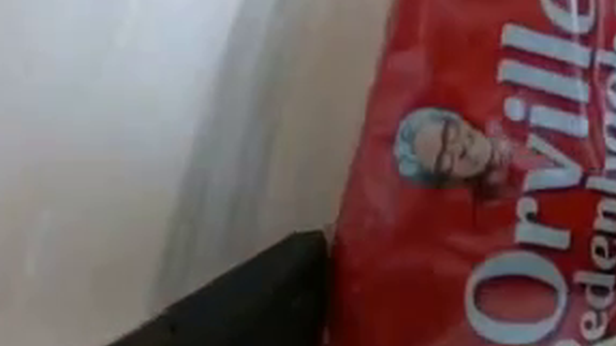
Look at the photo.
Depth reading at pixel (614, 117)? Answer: approx. 85 mm
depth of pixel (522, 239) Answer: approx. 87 mm
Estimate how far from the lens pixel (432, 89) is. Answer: approx. 84 mm
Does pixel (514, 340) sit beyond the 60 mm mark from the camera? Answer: yep
